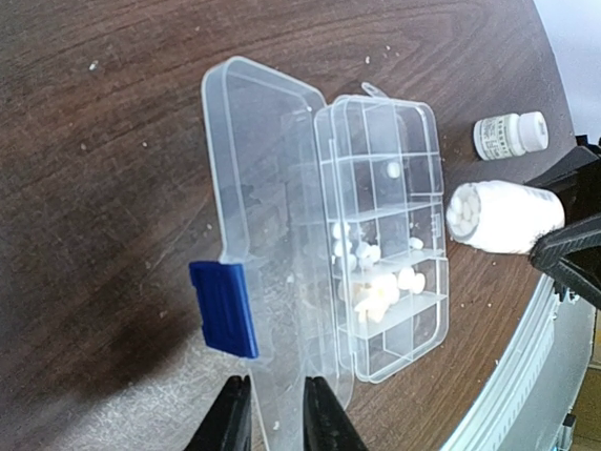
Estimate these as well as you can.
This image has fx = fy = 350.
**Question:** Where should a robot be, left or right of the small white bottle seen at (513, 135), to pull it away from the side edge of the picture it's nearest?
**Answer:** Left.

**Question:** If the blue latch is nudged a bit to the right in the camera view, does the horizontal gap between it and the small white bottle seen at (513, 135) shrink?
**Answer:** Yes.

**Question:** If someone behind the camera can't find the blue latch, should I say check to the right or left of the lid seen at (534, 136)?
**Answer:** Left.

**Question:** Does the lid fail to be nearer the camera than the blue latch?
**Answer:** Yes.

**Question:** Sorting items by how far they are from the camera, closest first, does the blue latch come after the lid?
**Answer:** No.

